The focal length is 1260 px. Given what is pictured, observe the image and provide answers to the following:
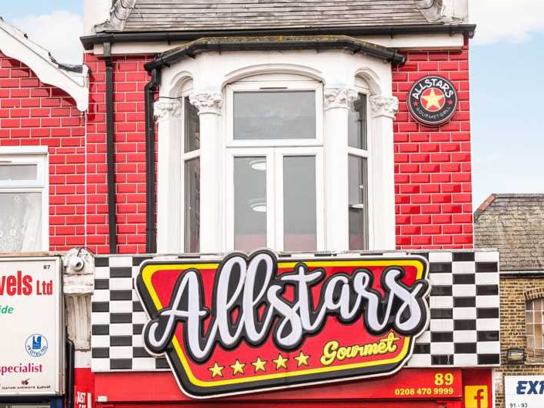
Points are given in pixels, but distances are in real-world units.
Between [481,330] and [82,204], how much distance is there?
398 cm

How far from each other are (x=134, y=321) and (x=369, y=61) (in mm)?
3288

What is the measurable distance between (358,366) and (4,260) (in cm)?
339

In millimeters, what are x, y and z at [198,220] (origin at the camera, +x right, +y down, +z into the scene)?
(-705, 161, 12066)

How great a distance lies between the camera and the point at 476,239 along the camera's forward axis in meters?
34.1

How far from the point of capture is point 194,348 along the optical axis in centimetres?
1123

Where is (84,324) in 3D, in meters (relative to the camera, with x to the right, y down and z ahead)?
(-1.74, 1.12, 11.68)

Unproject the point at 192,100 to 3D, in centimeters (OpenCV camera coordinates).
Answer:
(-75, -96, 1188)

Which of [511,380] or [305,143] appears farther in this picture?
[511,380]

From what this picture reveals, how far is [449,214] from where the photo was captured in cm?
1180

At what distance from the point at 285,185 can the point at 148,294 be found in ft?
5.46

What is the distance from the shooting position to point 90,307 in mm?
11603

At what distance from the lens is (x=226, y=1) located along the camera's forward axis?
13.0 m

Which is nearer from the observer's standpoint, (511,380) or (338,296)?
(338,296)

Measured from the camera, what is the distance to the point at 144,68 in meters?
12.2

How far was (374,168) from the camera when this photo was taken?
11.9 meters

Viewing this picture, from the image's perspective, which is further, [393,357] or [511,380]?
[511,380]

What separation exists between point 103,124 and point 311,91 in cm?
201

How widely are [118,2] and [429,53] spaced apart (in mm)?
3170

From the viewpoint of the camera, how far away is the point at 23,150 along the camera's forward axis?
12.2 m

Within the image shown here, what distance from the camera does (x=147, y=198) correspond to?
1195 cm
